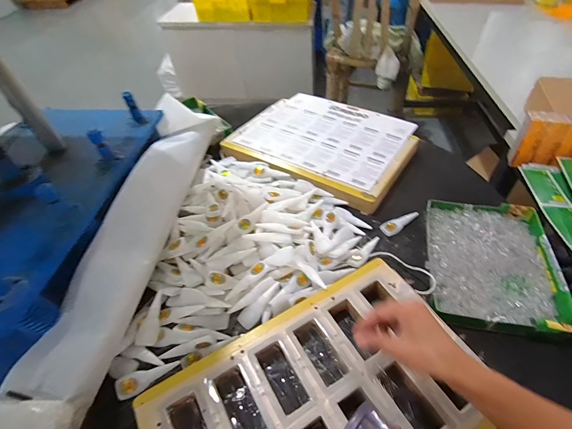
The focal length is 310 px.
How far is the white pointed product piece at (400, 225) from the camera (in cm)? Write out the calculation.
Endpoints: (380, 229), (419, 213)
Physical span ~ 8.6 cm
Span in the image = sqrt((419 - 380)**2 + (229 - 213)**2) = 42 px
Depth = focal length * physical span / span in the image = 310 * 8.6 / 42 = 63.5 cm
